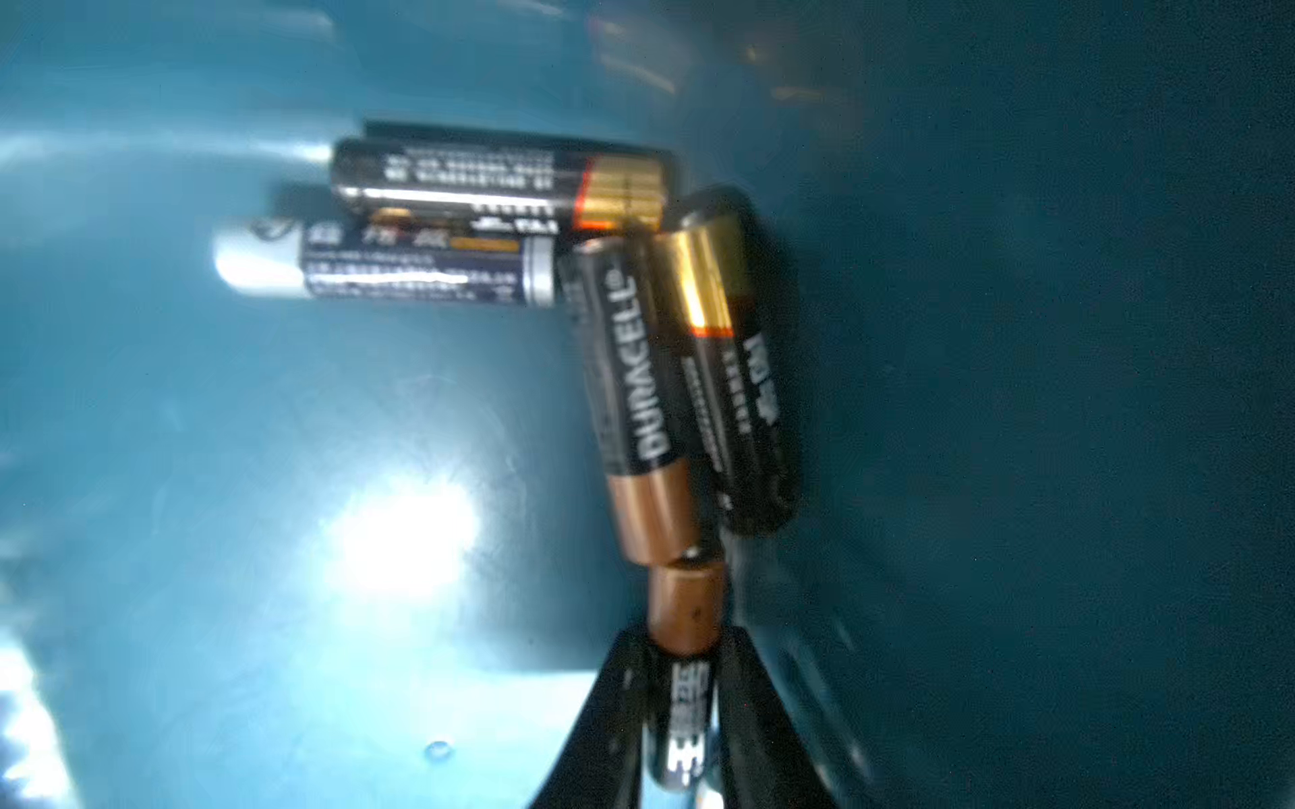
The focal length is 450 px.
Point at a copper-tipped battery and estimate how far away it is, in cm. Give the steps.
Position in the image: (604, 271)
Edge pixels: (600, 238), (669, 560)
Apparent size = sqrt((669 - 600)^2 + (560 - 238)^2) = 329 px
Physical size ≈ 4.6 cm
Distance from the camera = focal length * physical size / apparent size = 450 * 4.6 / 329 = 6.3 cm
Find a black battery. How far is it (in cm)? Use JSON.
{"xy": [708, 245], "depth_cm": 6.4}
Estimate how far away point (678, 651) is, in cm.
7.8
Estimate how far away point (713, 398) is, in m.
0.071
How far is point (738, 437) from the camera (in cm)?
7.4
